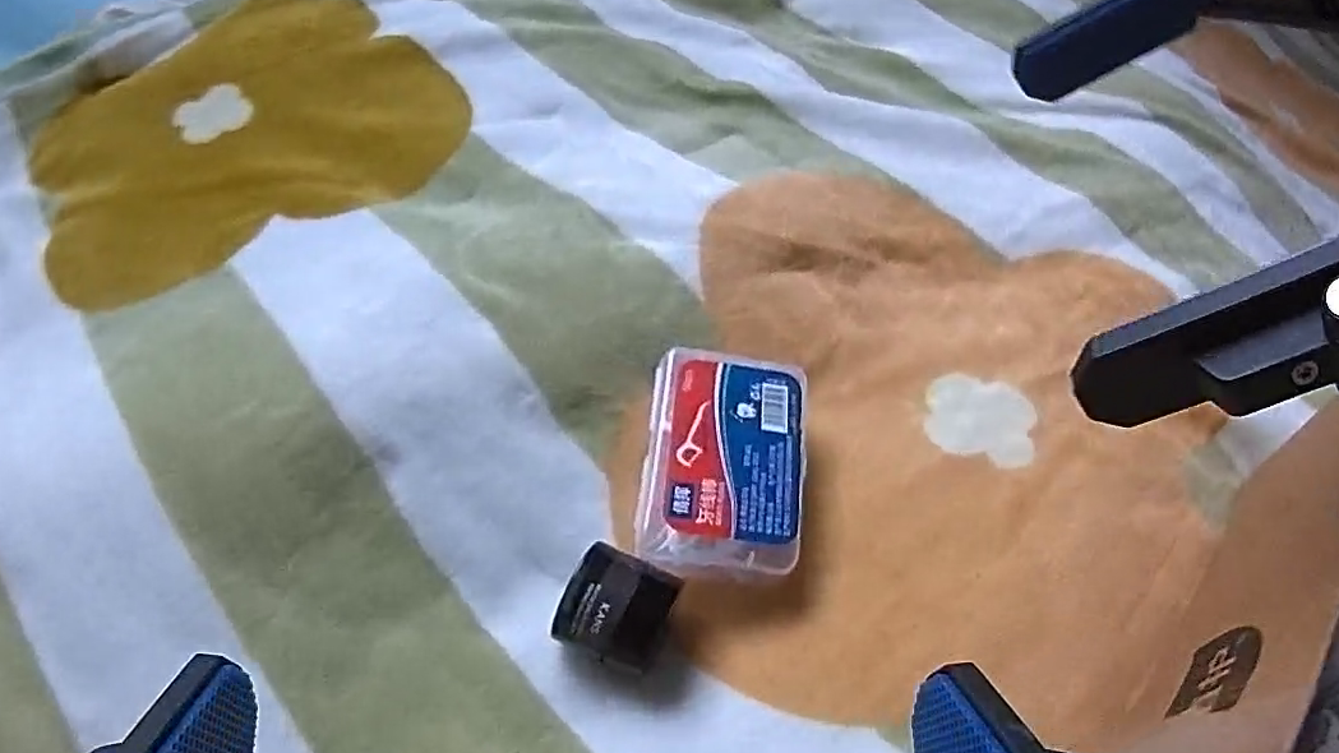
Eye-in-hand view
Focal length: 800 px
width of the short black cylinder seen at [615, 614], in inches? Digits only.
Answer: 1.3
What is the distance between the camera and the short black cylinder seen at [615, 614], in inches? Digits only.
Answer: 9.1
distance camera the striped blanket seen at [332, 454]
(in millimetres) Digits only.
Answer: 264
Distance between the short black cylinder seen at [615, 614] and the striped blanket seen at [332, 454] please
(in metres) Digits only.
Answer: 0.112
